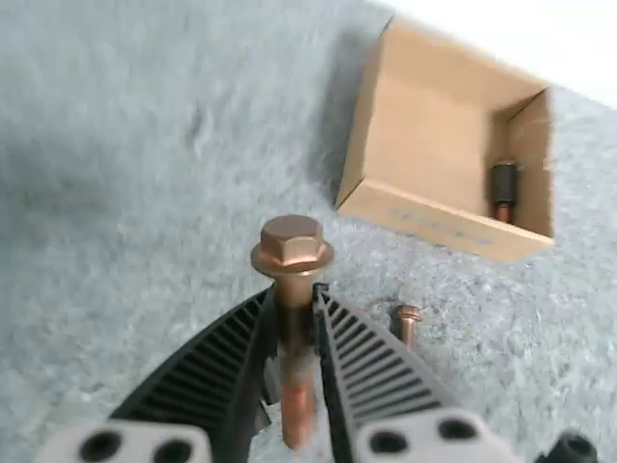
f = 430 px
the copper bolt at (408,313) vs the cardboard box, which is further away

The cardboard box

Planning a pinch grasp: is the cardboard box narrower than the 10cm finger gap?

No

